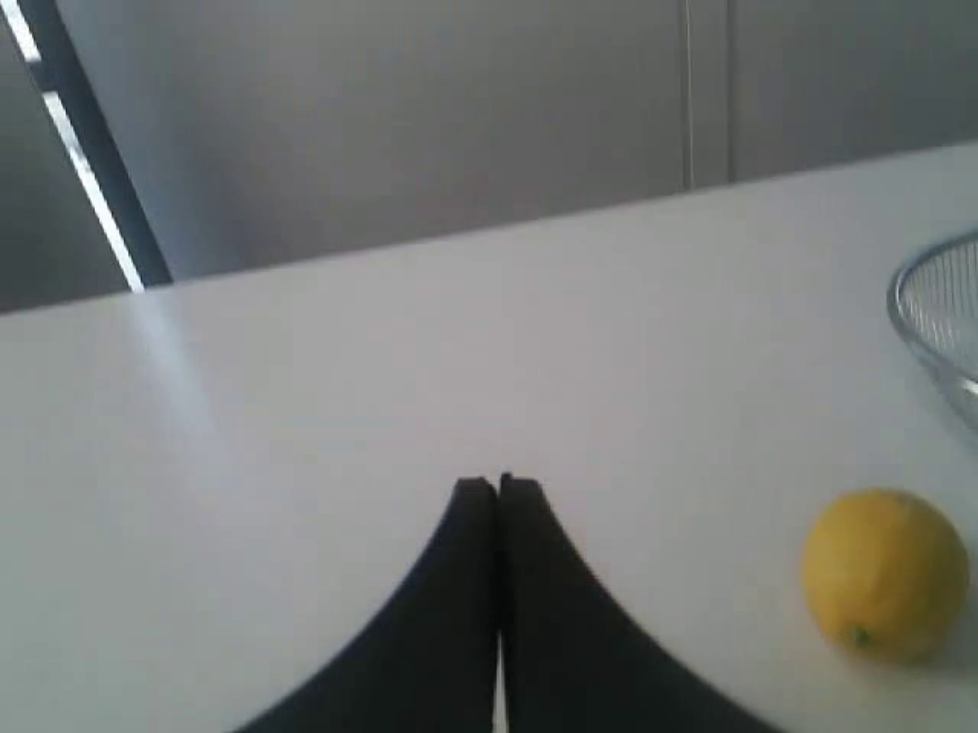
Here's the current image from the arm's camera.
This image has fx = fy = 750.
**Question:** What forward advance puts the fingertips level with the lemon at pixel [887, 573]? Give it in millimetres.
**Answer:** Around 115 millimetres to go.

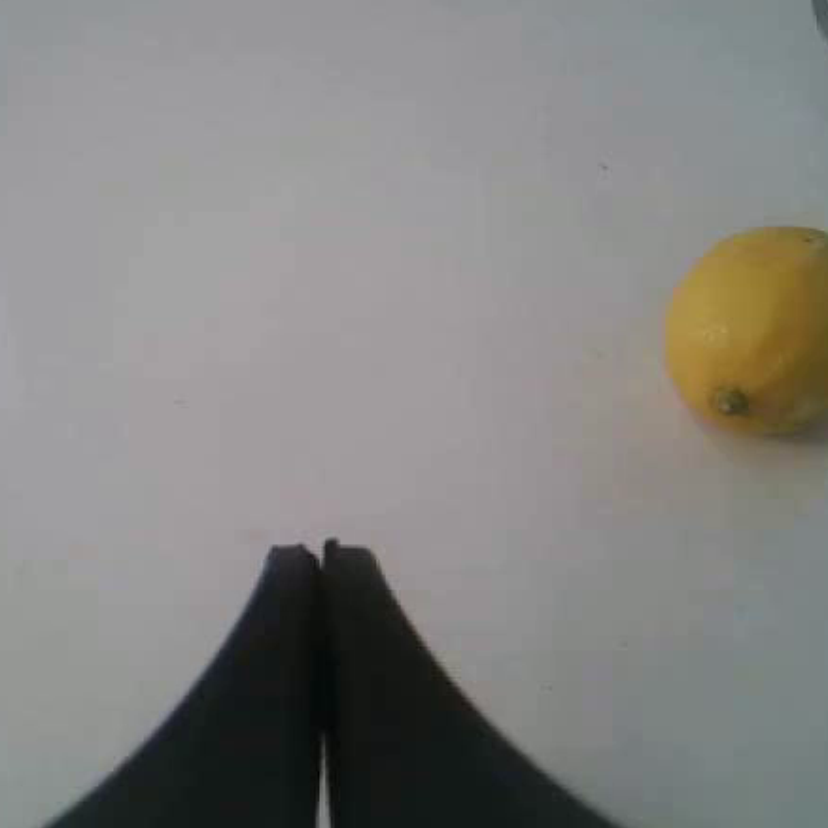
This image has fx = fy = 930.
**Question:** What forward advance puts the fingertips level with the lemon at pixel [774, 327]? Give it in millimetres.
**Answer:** Around 133 millimetres to go.

